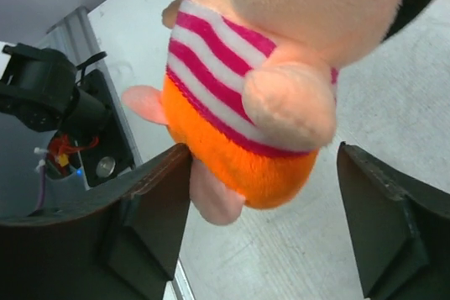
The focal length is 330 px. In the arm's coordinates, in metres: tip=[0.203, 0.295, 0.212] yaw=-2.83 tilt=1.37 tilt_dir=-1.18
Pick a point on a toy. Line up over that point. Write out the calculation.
Toy: at (260, 50)
Going straight down, the gripper lands at: (260, 146)
Error right in the picture ≈ 0.017 m
Error up in the picture ≈ 0.016 m
Picture right, in the arm's axes = (cos(yaw), sin(yaw)) = (cos(-2.83), sin(-2.83)) = (-0.952, -0.307)
Picture up, in the arm's axes = (-sin(yaw), cos(yaw)) = (0.307, -0.952)
Move = error right × picture right + error up × picture up = 0.017 × (-0.952, -0.307) + 0.016 × (0.307, -0.952) = (-0.011, -0.020) m
New position = tip + move = (0.203, 0.295) + (-0.011, -0.020) = (0.192, 0.275) m
Distance to move = √((-0.011)² + (-0.020)²) = 0.023 m
Already lined up (within 0.02 m)? 0.023 ≥ 0.02, so no
